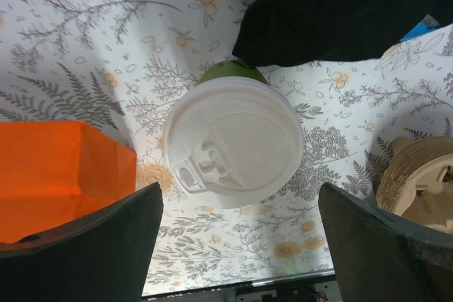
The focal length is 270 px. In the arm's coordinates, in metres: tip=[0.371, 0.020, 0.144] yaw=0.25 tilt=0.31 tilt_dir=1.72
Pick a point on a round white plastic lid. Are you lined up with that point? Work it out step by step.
Round white plastic lid: pixel (234, 134)
Going straight down, the gripper lands at: (239, 163)
Offset right in the picture: about -0.002 m
Offset up in the picture: about 0.020 m
Picture right, in the arm's axes = (cos(yaw), sin(yaw)) = (cos(0.25), sin(0.25)) = (0.969, 0.247)
Picture up, in the arm's axes = (-sin(yaw), cos(yaw)) = (-0.247, 0.969)
Move = offset right * picture right + offset up * picture up = -0.002 * (0.969, 0.247) + 0.020 * (-0.247, 0.969) = (-0.007, 0.019) m
New position = tip + move = (0.371, 0.020) + (-0.007, 0.019) = (0.364, 0.039) m
Distance to move = sqrt((-0.007)^2 + 0.019^2) = 0.02025 m
Lined up (within 0.02 m)? 0.02025 >= 0.02, so no
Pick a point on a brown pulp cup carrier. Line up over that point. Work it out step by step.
Brown pulp cup carrier: pixel (441, 189)
Going straight down, the gripper lands at: (239, 163)
Offset right in the picture: about 0.227 m
Offset up in the picture: about -0.100 m
Picture right, in the arm's axes = (cos(yaw), sin(yaw)) = (cos(0.25), sin(0.25)) = (0.969, 0.247)
Picture up, in the arm's axes = (-sin(yaw), cos(yaw)) = (-0.247, 0.969)
Move = offset right * picture right + offset up * picture up = 0.227 * (0.969, 0.247) + (-0.100) * (-0.247, 0.969) = (0.245, -0.041) m
New position = tip + move = (0.371, 0.020) + (0.245, -0.041) = (0.616, -0.021) m
Distance to move = sqrt(0.245^2 + (-0.041)^2) = 0.248 m
Already lined up (within 0.02 m)? 0.248 >= 0.02, so no
